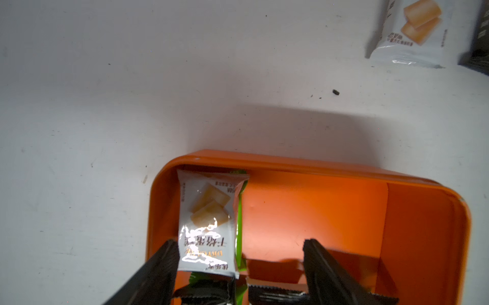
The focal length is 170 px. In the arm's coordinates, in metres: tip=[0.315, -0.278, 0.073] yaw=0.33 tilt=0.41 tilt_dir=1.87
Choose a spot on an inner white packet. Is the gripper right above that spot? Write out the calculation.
Inner white packet: at (206, 219)
Going straight down, the gripper lands at: (241, 210)
Offset right in the image ≈ -0.026 m
Offset up in the image ≈ 0.002 m
Image right, in the arm's axes = (cos(yaw), sin(yaw)) = (cos(0.33), sin(0.33)) = (0.946, 0.324)
Image up, in the arm's axes = (-sin(yaw), cos(yaw)) = (-0.324, 0.946)
Move = offset right * image right + offset up * image up = -0.026 * (0.946, 0.324) + 0.002 * (-0.324, 0.946) = (-0.025, -0.007) m
Target = tip + move = (0.315, -0.278) + (-0.025, -0.007) = (0.290, -0.285) m
Distance to move = sqrt((-0.025)^2 + (-0.007)^2) = 0.026 m
Lined up (within 0.02 m)? 0.026 >= 0.02, so no
